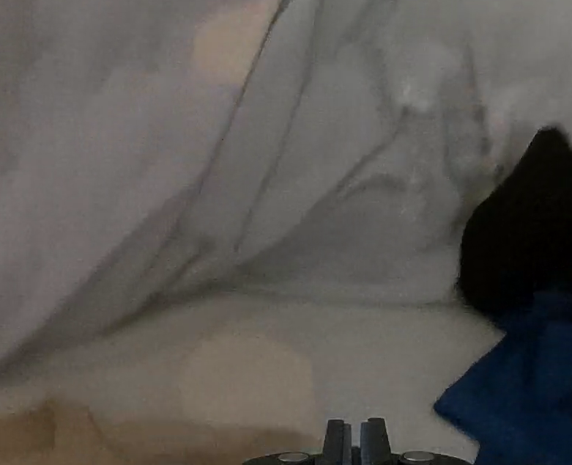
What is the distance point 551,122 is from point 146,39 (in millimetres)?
366

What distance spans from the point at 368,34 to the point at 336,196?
0.16m

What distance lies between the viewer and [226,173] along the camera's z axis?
0.45 metres

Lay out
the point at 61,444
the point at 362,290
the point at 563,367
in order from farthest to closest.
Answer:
the point at 362,290 > the point at 563,367 > the point at 61,444

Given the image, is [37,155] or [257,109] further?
[257,109]

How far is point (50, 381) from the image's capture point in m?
0.32

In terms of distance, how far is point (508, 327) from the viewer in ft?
1.30

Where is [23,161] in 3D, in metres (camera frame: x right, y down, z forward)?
(-0.195, -0.057, 0.373)

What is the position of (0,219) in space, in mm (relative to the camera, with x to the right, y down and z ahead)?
(-210, -15, 365)

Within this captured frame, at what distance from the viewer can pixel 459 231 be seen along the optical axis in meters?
0.50

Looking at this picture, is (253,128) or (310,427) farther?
(253,128)

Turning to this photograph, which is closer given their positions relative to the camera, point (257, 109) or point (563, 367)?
point (563, 367)

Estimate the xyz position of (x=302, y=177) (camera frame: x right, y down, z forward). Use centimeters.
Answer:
(1.3, -4.7, 47.1)

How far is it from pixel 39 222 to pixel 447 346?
1.033 ft

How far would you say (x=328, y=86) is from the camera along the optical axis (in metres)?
0.47

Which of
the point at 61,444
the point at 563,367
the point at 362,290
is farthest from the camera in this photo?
the point at 362,290

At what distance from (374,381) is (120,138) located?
257 millimetres

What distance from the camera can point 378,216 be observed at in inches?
19.34

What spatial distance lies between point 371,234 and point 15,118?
0.32 metres

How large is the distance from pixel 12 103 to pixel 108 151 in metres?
0.09

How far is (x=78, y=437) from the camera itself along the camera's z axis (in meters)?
0.28

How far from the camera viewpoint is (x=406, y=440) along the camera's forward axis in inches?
11.66

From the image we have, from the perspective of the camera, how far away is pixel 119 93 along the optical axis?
0.40 meters
